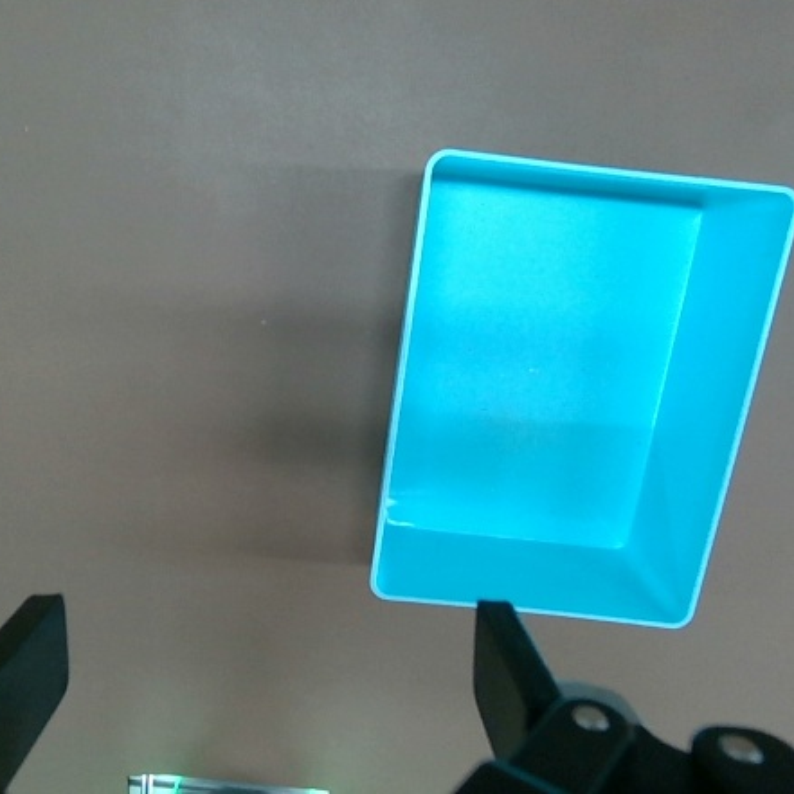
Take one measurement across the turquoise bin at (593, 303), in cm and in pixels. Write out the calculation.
Real span ≈ 25.1 cm
Edges: (398, 367), (746, 414)
Span in the image = sqrt((746 - 398)^2 + (414 - 367)^2) = 351 px
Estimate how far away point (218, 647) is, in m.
0.640
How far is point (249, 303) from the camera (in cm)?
56.6
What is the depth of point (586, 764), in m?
0.095
